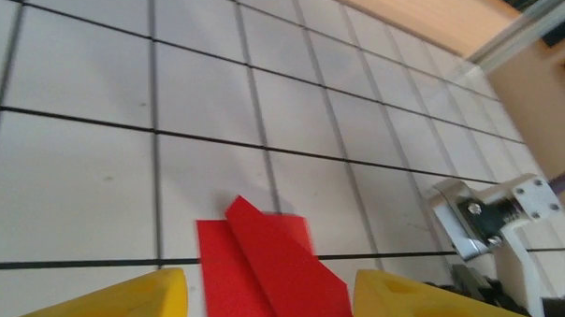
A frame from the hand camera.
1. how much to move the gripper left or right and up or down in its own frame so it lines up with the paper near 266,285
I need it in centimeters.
Left by 0.1 centimeters, down by 12.0 centimeters.
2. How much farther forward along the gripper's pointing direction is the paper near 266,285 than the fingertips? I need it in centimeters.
~11.6 centimeters.
